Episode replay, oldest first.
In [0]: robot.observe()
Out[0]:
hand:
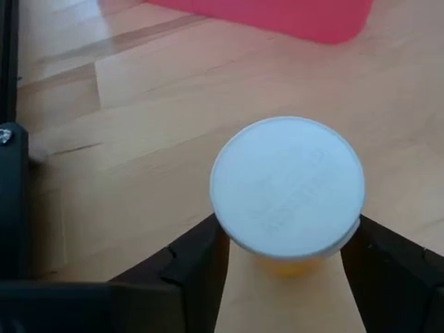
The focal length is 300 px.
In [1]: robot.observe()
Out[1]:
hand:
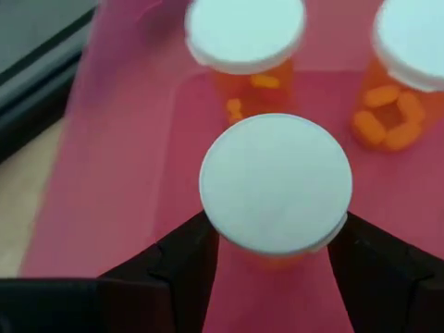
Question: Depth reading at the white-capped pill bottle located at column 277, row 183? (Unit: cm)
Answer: approximately 7.6 cm

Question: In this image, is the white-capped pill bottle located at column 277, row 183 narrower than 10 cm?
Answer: yes

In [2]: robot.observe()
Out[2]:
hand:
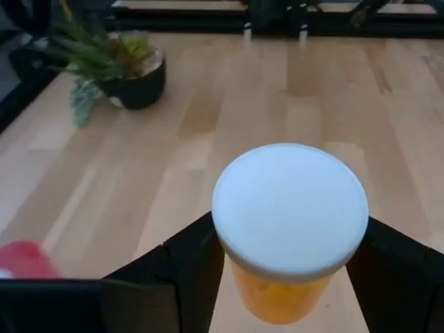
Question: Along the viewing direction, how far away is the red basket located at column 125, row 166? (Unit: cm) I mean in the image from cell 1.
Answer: approximately 16.0 cm

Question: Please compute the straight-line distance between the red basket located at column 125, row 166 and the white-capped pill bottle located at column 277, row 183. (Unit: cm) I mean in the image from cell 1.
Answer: approximately 11.1 cm

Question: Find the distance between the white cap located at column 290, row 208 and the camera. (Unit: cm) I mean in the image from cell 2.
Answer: approximately 8.4 cm

